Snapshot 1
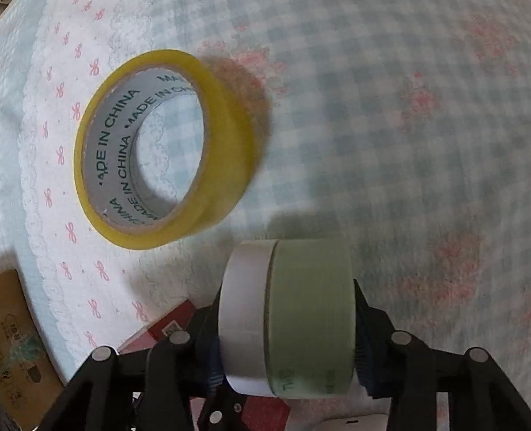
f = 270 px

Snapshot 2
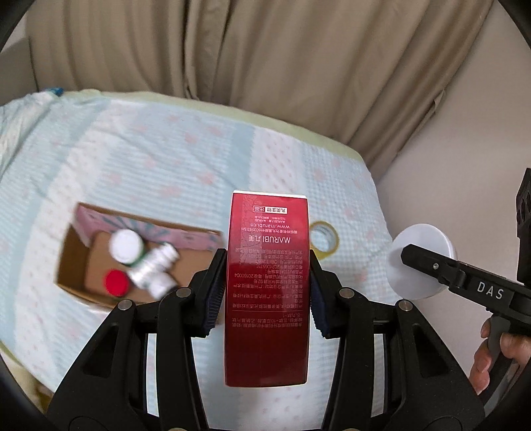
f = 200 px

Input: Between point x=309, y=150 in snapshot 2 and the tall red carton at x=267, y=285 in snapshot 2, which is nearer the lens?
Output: The tall red carton at x=267, y=285 in snapshot 2.
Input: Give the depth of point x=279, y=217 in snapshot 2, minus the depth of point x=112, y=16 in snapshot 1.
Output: -6.3 cm.
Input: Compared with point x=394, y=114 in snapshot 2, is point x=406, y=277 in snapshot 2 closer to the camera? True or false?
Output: True.
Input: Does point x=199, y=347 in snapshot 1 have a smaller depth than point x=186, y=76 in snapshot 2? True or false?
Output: True.
